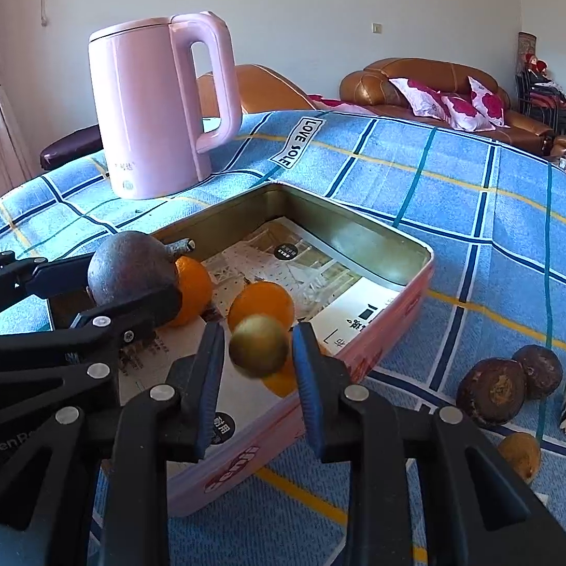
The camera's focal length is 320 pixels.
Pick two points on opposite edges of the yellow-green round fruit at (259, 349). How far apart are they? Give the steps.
Physical size ≈ 2.5 cm
Edge pixels: (259, 314), (259, 378)
Apparent size = 378 − 314 = 64 px
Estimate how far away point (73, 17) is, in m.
1.422
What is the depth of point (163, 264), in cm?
14.7
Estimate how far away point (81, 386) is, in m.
0.073
